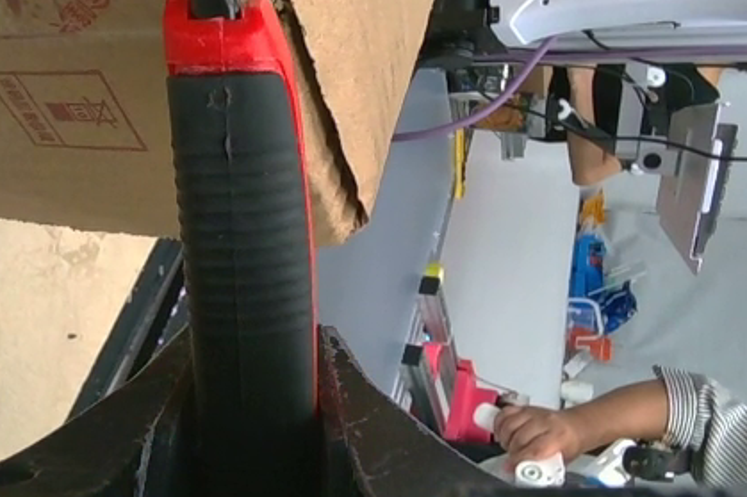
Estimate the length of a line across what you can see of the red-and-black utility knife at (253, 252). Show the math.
True span ~ 1.7 cm
Edge pixels: (184, 258), (312, 248)
Span in the image = sqrt((312 - 184)**2 + (258 - 248)**2) = 128 px
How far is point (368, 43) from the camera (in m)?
0.141
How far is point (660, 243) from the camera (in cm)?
308.3
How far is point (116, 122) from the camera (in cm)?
14.0
